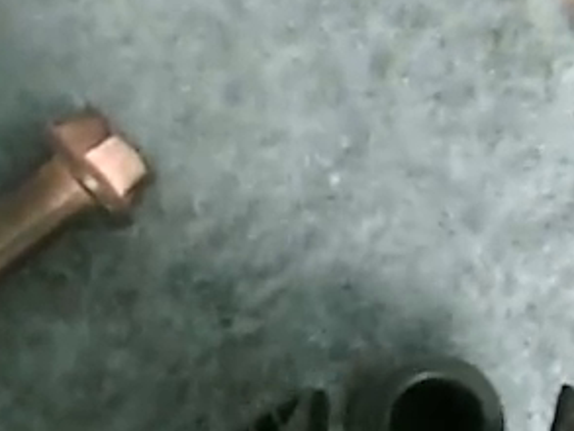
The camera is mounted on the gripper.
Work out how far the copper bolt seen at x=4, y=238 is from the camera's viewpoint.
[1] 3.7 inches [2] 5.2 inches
2
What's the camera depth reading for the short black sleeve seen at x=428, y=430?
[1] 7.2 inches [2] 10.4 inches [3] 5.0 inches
3
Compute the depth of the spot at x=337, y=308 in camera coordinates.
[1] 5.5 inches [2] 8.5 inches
1
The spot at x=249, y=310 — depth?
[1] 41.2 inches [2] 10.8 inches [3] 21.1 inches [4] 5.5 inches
4
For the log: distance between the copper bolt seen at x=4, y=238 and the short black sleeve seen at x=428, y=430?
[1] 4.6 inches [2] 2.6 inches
2
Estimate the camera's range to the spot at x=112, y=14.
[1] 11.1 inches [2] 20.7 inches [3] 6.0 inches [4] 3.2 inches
3
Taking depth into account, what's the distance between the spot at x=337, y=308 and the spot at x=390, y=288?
0.4 inches
